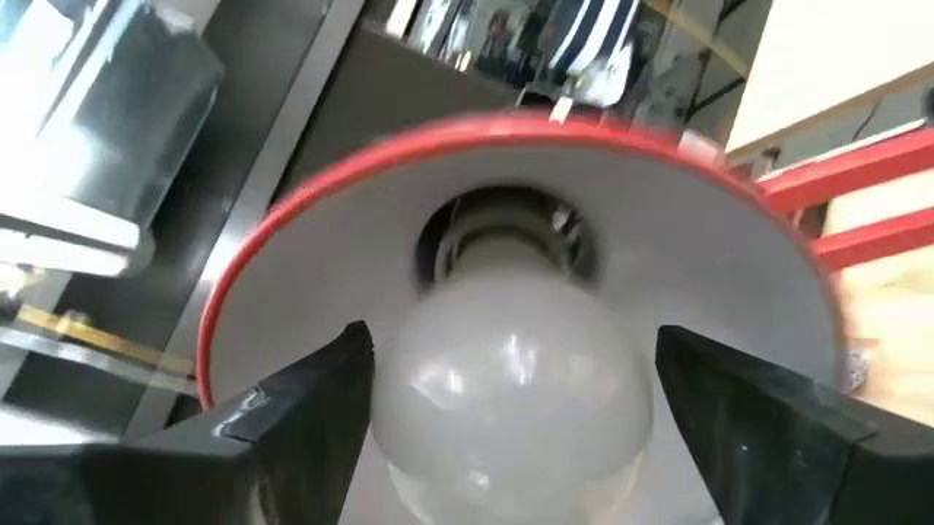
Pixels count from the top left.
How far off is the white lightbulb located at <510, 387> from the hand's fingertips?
around 1.5 centimeters
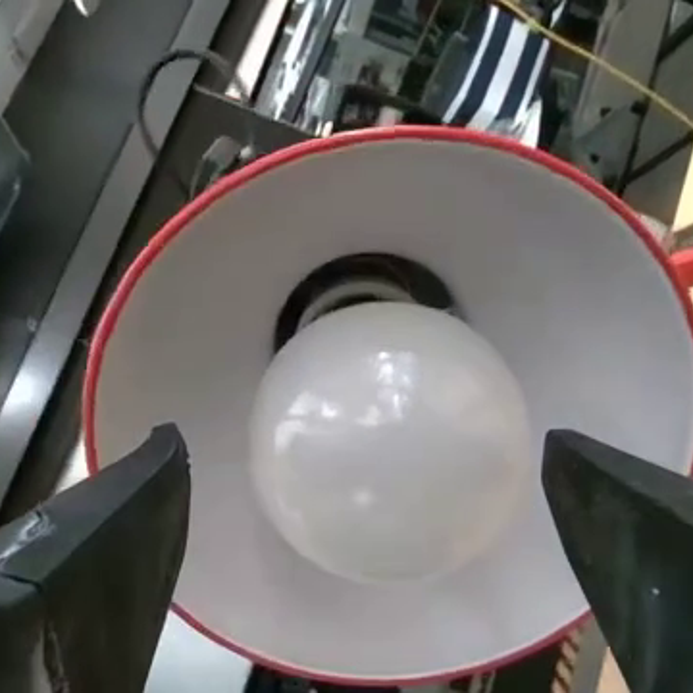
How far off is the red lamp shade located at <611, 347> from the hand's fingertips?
around 6.1 centimeters
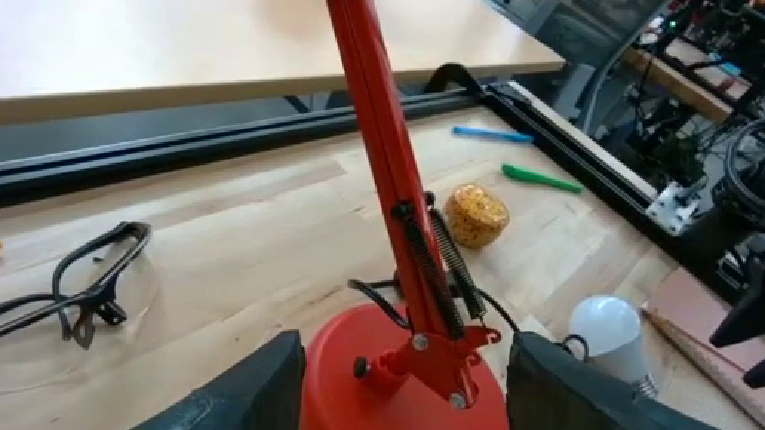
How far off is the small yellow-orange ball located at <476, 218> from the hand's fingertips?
around 37.2 centimeters
